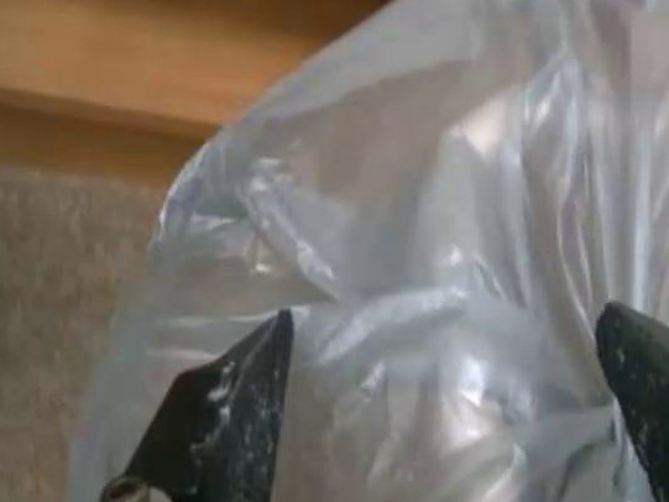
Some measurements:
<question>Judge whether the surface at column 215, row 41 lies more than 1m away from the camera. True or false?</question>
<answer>false</answer>
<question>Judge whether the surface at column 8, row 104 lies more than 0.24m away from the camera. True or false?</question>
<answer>true</answer>
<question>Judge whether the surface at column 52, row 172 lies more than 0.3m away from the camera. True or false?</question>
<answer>true</answer>
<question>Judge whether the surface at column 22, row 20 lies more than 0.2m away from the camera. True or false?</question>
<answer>true</answer>
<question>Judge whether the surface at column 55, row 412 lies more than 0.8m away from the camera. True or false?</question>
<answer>false</answer>
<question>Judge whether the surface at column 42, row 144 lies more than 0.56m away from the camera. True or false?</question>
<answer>false</answer>
